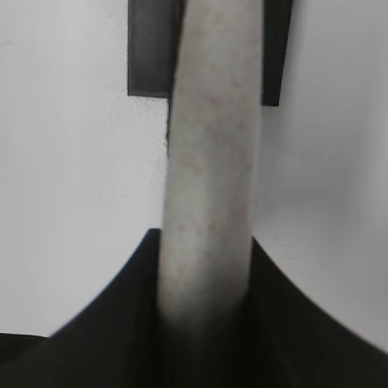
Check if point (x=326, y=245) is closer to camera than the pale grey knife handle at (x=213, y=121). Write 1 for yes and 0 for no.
0
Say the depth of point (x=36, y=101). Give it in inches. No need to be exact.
8
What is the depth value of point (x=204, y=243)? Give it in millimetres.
80
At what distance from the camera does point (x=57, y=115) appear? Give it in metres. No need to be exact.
0.21
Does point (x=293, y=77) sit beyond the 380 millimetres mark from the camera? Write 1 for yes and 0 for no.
0
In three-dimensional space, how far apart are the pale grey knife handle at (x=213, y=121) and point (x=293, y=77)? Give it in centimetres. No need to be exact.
14
